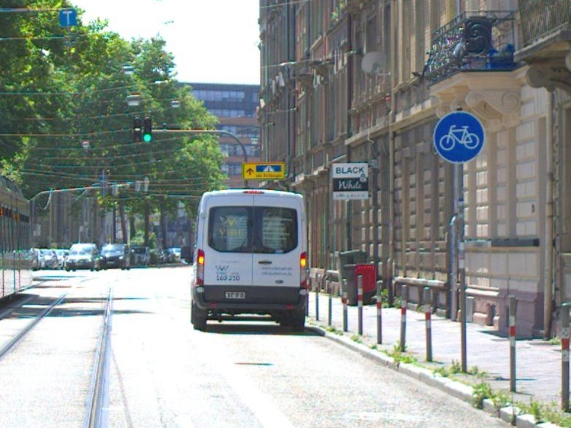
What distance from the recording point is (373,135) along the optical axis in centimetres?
6695

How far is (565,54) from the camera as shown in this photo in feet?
113

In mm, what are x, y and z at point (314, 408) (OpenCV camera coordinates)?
(275, 1839, 24063)

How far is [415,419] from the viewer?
2320 centimetres

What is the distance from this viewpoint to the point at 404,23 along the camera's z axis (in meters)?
62.4

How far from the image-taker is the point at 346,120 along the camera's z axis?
79.3 meters

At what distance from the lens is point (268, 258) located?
44.8 meters

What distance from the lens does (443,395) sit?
26.8m

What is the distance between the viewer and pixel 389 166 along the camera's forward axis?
211 ft

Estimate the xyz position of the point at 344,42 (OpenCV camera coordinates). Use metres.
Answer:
(1.84, -5.34, 79.41)

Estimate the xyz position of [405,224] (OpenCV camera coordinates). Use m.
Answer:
(2.93, 0.26, 61.93)

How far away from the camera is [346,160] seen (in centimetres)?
7897
